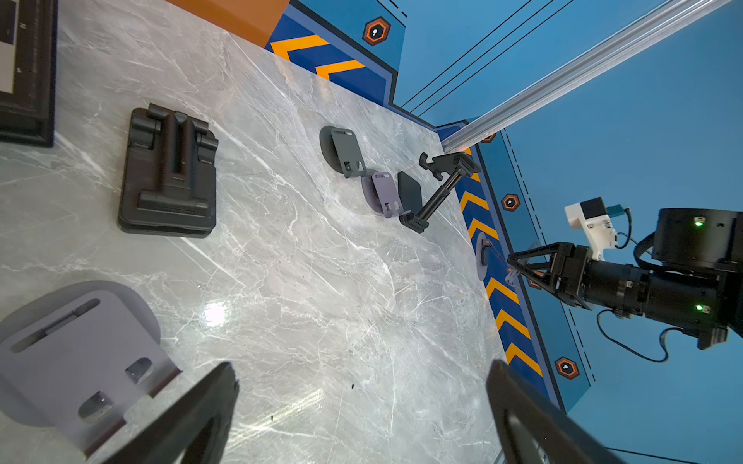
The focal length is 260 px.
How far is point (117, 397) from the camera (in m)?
0.174
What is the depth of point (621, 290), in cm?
32.5
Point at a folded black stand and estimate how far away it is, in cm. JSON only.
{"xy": [169, 172], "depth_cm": 22.3}
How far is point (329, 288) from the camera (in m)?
0.340
